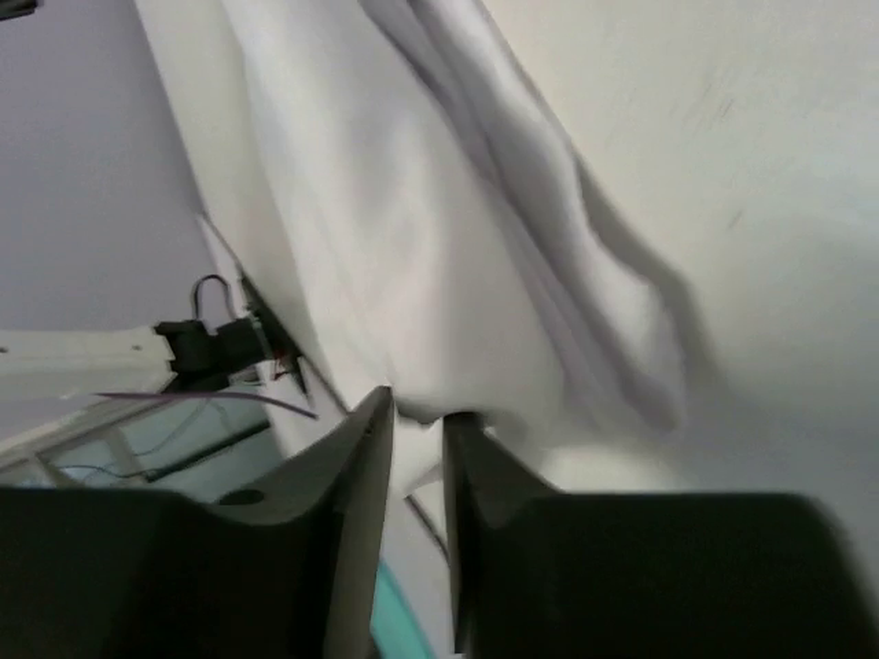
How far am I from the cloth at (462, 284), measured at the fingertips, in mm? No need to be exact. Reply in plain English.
The fingertips are 33 millimetres from the cloth at (462, 284).
